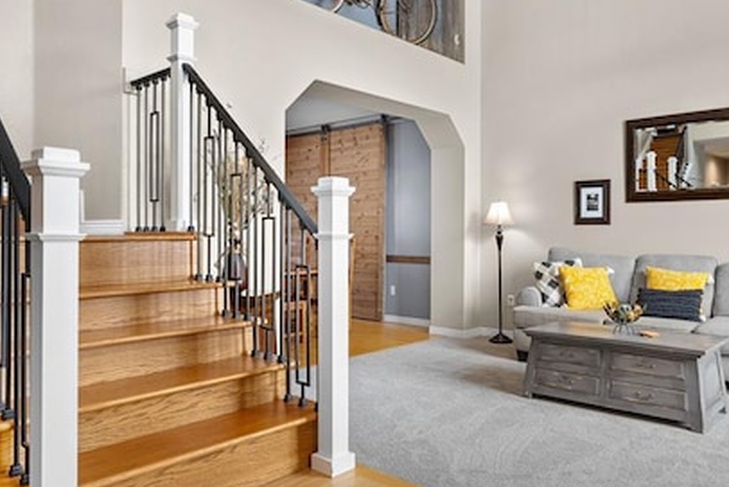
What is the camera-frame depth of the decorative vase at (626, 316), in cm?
392.3
